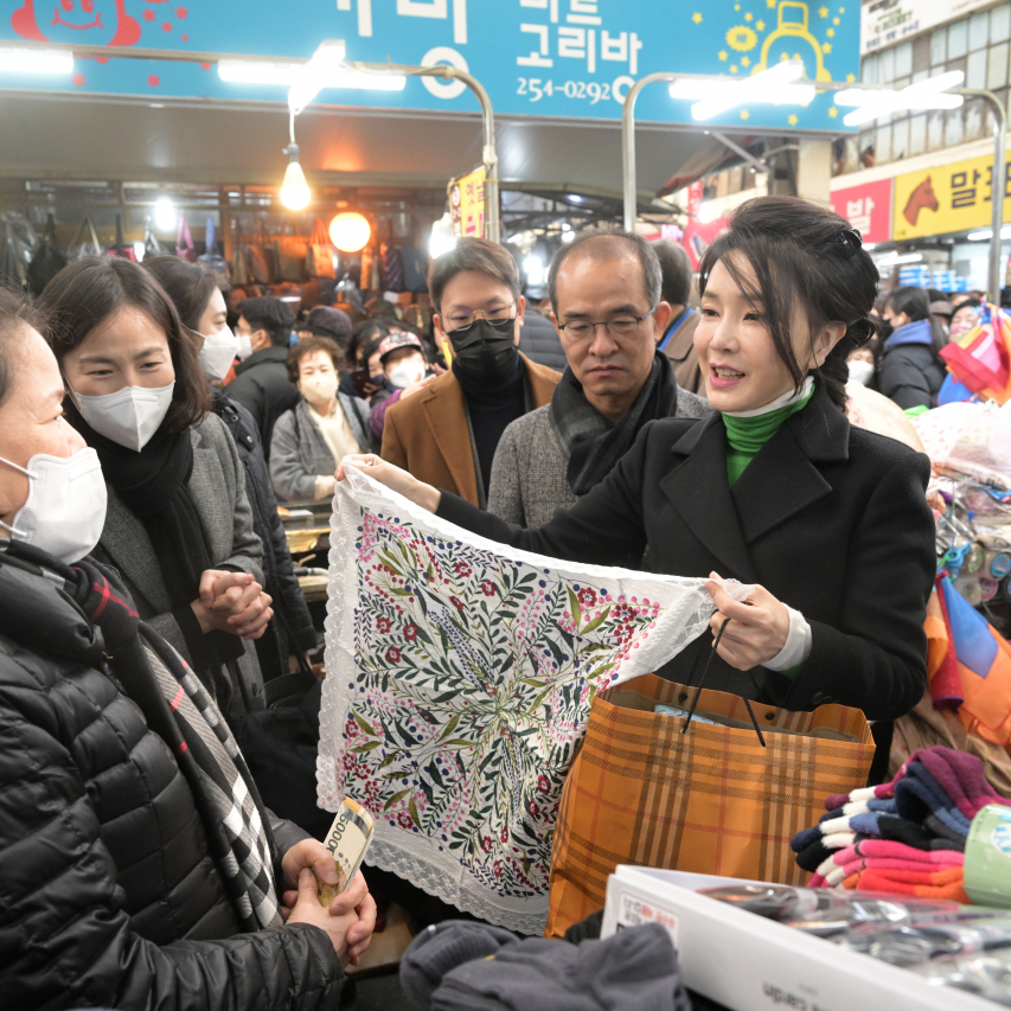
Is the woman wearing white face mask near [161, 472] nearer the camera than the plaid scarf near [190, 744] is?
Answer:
no
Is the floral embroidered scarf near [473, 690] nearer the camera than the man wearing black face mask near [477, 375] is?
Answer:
yes
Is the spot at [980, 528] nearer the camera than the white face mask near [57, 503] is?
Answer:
no
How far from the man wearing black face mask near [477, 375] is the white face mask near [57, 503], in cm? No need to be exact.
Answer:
around 99 cm
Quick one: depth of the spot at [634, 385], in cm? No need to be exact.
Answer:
around 149 cm
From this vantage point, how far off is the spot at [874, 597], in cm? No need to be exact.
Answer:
around 109 cm
